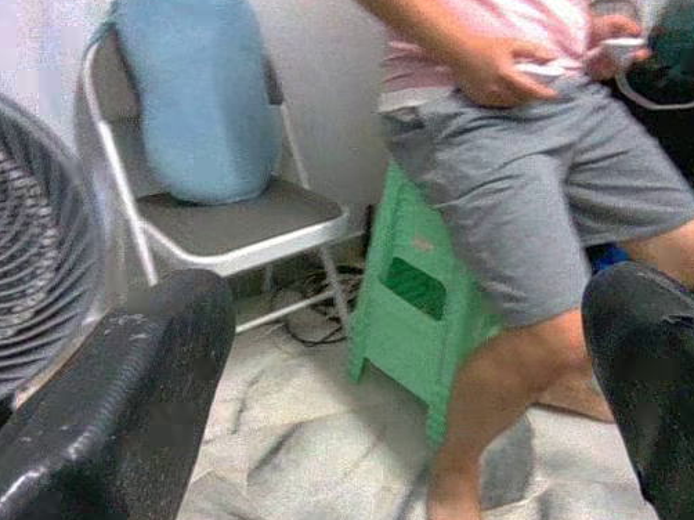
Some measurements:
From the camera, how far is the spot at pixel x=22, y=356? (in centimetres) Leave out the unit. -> 47.1
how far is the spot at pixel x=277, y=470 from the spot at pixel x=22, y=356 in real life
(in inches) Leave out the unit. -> 25.3
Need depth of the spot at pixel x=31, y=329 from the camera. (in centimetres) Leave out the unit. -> 47.5
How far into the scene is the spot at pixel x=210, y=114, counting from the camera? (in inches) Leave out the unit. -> 43.1
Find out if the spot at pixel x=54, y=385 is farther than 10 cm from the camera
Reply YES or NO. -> NO
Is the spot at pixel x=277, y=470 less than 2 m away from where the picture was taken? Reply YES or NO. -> YES
